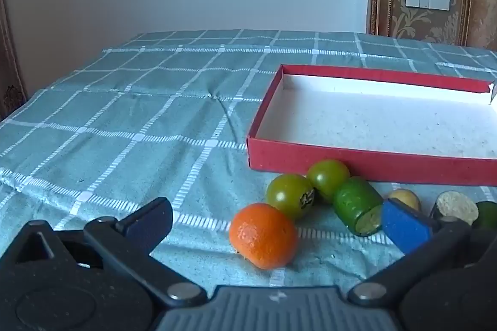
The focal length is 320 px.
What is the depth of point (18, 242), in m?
0.066
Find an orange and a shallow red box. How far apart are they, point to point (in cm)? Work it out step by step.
Orange: at (262, 235), depth ≈ 17.2 cm
Shallow red box: at (394, 125), depth ≈ 34.3 cm
Offset across the image ≈ 15.4 cm
Depth offset = 34.3 − 17.2 = 17.1 cm
Distance = √(offset across the image² + depth offset²) = √(15.4² + 17.1²) = 23.0 cm
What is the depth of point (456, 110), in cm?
37.2
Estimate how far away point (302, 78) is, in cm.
41.8
